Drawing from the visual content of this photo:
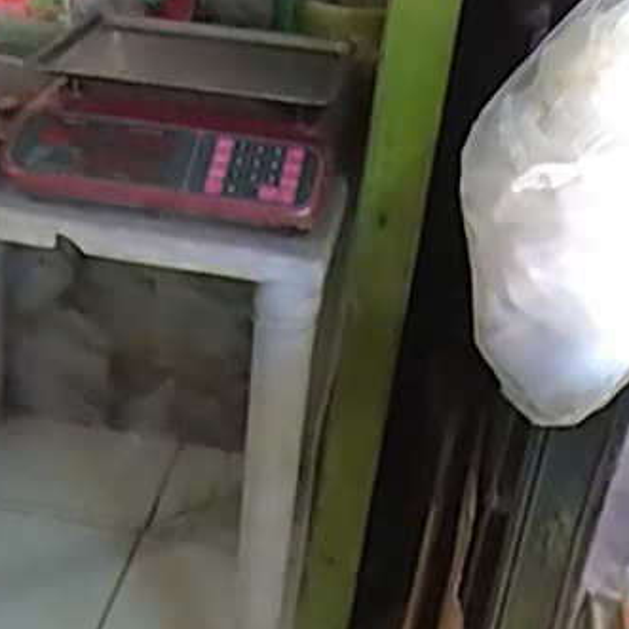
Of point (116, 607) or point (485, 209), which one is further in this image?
point (116, 607)

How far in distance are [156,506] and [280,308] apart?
2.431 ft

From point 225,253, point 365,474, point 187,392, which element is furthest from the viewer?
point 187,392

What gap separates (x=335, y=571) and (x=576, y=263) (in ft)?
2.430

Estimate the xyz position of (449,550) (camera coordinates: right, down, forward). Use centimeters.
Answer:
(14.9, 26.0, 122.8)

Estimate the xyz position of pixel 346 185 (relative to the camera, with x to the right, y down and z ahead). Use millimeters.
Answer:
(34, -138, 1174)

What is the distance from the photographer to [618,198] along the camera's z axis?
794mm

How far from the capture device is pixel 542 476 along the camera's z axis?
1.134 meters

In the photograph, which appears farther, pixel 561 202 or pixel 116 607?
pixel 116 607

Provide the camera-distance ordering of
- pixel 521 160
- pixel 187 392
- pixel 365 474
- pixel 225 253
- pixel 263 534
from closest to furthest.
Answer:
pixel 521 160 < pixel 225 253 < pixel 263 534 < pixel 365 474 < pixel 187 392

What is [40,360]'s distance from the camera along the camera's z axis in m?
1.797

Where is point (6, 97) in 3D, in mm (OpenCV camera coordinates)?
(-341, -240, 1223)

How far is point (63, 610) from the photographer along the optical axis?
1462 millimetres

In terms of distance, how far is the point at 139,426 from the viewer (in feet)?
6.092

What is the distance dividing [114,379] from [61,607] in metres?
0.434

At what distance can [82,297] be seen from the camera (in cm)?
169.4

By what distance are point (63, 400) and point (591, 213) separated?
1.229 meters

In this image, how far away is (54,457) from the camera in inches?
69.32

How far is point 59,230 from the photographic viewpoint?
3.411 ft

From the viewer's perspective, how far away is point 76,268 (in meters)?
1.665

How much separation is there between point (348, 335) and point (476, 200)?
43.4 cm

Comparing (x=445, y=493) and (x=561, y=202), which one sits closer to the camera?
(x=561, y=202)

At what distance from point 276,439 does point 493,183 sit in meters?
0.444
